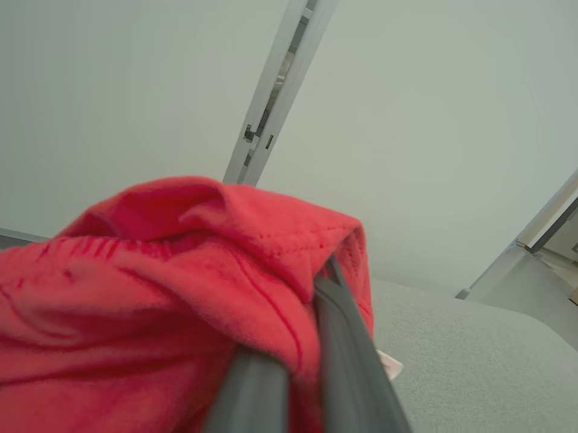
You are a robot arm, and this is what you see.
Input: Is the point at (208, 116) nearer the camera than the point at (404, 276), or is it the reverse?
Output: point at (208, 116)
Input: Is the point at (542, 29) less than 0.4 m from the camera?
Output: no
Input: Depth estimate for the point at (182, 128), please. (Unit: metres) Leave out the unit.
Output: 0.647
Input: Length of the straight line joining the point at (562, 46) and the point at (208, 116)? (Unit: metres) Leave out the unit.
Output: 0.847
